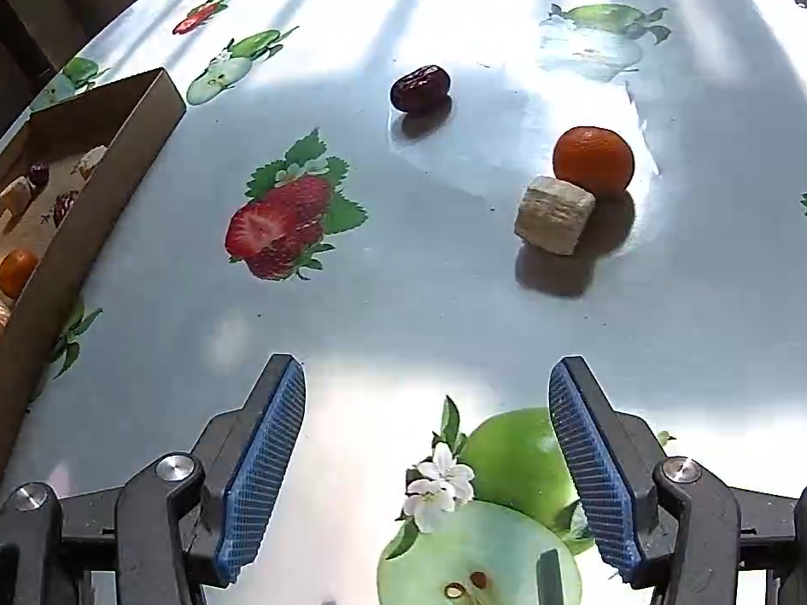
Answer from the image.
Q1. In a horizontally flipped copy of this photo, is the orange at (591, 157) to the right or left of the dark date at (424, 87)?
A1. left

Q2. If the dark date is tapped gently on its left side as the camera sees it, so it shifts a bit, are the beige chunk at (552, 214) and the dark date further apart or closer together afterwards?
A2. closer together

